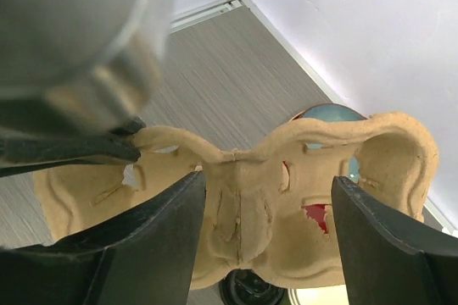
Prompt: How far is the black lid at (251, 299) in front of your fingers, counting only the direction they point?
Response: 2.9 cm

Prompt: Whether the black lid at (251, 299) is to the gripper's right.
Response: no

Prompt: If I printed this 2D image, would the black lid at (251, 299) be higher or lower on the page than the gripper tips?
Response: lower

